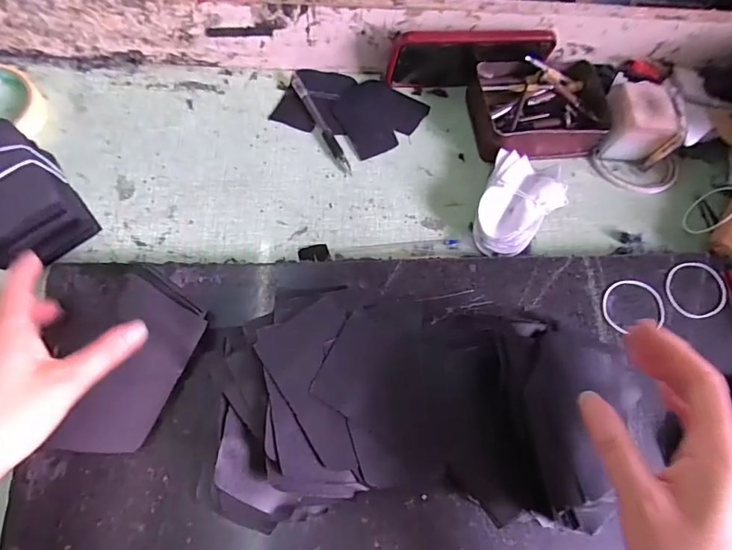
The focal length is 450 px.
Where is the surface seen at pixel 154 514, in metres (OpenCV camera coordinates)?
(-0.150, 0.169, 0.318)

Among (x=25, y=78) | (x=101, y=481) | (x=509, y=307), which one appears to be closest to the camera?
(x=101, y=481)

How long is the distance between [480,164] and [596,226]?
0.440 ft

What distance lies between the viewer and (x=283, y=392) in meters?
0.31

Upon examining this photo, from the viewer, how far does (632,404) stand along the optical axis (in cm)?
37.2

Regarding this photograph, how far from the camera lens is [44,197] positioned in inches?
14.15

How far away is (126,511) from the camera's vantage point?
1.041 ft

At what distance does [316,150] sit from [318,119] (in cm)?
3.3

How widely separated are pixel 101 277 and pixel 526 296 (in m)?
0.36

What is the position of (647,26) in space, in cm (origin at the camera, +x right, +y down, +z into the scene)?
(28.7, -25.4, 46.0)

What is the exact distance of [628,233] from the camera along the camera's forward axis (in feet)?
1.50

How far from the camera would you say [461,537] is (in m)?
0.33

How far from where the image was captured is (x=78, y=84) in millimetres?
464

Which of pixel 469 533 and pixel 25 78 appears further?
pixel 25 78

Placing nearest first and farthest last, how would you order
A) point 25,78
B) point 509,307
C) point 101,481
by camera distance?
point 101,481 → point 509,307 → point 25,78

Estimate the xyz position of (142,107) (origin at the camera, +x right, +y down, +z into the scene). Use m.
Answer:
(-0.230, -0.172, 0.462)

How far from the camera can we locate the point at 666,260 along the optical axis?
1.409 feet

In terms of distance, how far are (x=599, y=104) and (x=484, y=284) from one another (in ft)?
0.81

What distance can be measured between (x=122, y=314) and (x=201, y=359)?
0.07 metres

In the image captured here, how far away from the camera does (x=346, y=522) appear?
32.4 centimetres

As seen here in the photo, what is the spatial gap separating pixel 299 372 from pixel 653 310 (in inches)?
12.64

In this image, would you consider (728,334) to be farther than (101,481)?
Yes

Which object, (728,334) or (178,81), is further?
(178,81)
